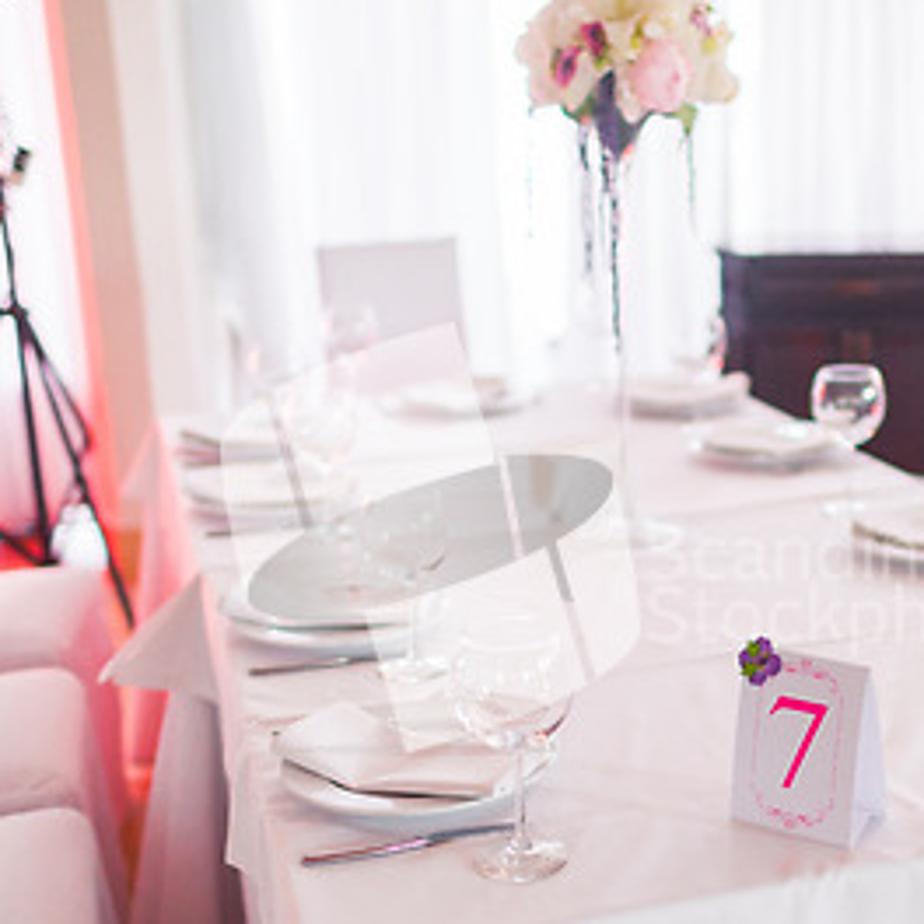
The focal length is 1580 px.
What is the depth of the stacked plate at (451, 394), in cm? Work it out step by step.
Opposite edges: (384, 401), (536, 394)
Actual size ~ 27.7 cm
Size in the image = sqrt((536 - 384)**2 + (401 - 394)**2) = 152 px
Depth = focal length * actual size / size in the image = 1580 * 27.7 / 152 = 287.9 cm
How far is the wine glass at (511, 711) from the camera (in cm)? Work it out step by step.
Opposite edges: (504, 615), (528, 883)
Actual size ~ 19.1 cm
Size in the image = sqrt((528 - 504)**2 + (883 - 615)**2) = 269 px
Depth = focal length * actual size / size in the image = 1580 * 19.1 / 269 = 112.2 cm
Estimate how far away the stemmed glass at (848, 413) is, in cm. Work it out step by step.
Opposite edges: (848, 362), (848, 453)
Actual size ~ 11.8 cm
Size in the image = 453 - 362 = 91 px
Depth = focal length * actual size / size in the image = 1580 * 11.8 / 91 = 204.9 cm
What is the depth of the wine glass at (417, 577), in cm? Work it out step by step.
Opposite edges: (413, 504), (412, 683)
Actual size ~ 21.8 cm
Size in the image = sqrt((413 - 412)**2 + (683 - 504)**2) = 179 px
Depth = focal length * actual size / size in the image = 1580 * 21.8 / 179 = 192.4 cm
